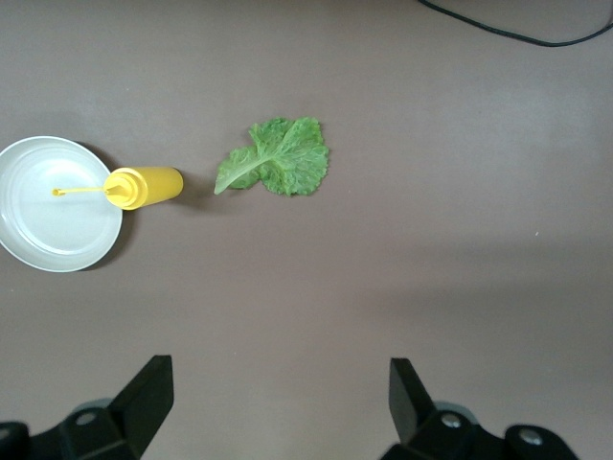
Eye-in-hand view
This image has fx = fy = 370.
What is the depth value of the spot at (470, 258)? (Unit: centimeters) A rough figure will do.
57 centimeters
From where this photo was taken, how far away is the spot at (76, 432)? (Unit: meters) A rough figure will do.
0.10 meters
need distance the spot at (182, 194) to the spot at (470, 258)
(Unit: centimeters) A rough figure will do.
45 centimeters
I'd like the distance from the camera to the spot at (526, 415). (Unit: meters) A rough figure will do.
0.62 meters
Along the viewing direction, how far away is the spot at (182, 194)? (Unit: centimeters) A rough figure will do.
56 centimeters
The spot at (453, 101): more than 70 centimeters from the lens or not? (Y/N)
N
